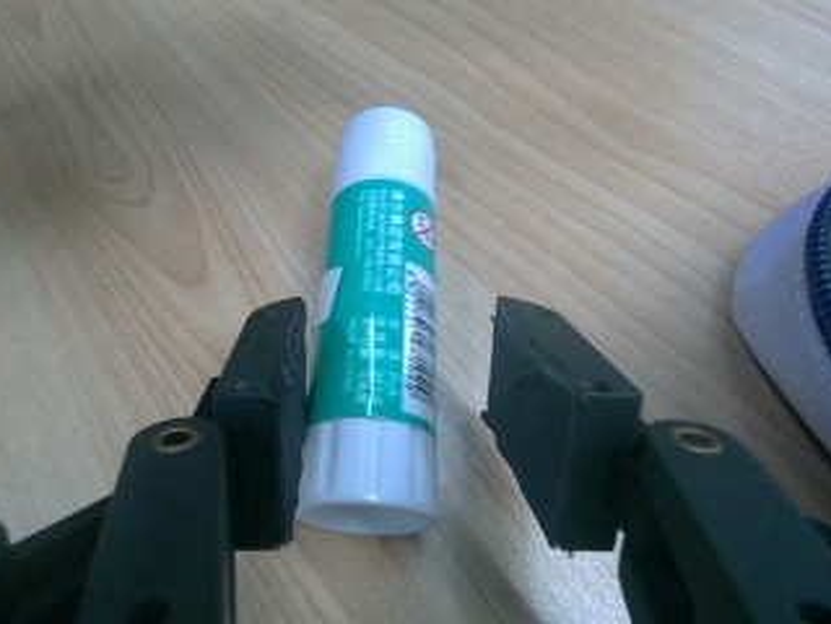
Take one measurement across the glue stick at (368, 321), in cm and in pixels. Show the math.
Actual size ≈ 2.3 cm
Endpoints: (318, 321), (434, 321)
Size in the image = 434 - 318 = 116 px
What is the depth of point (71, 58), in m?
0.209
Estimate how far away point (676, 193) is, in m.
0.150
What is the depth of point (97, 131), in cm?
18.4
